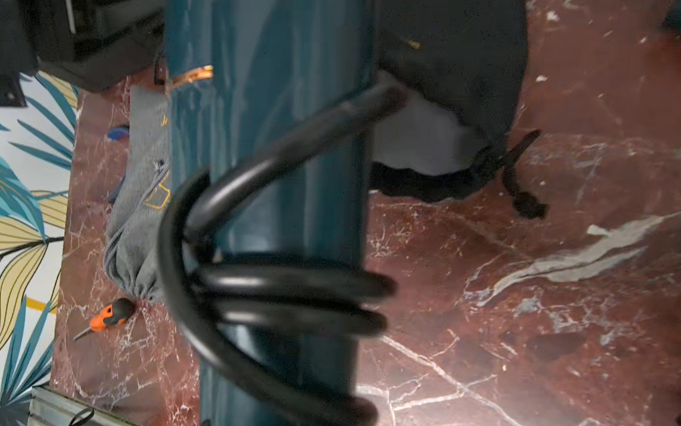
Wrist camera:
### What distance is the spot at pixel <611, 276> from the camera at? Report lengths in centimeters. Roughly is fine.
Measured from the camera, the spot at pixel <611, 276> is 23 cm away.

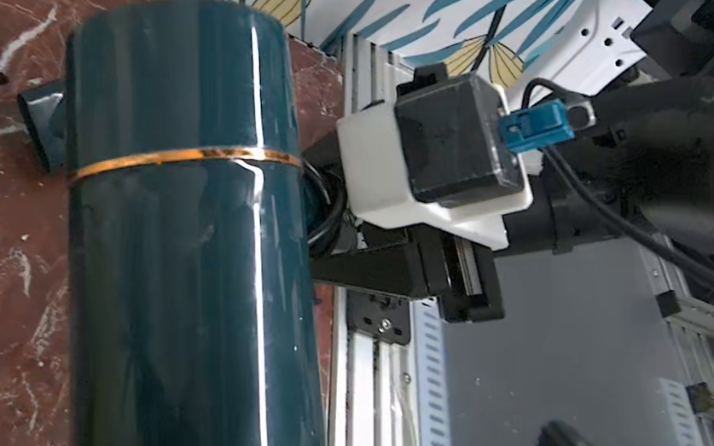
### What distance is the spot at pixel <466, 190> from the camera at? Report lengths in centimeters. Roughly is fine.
Measured from the camera, the spot at pixel <466, 190> is 17 cm away.

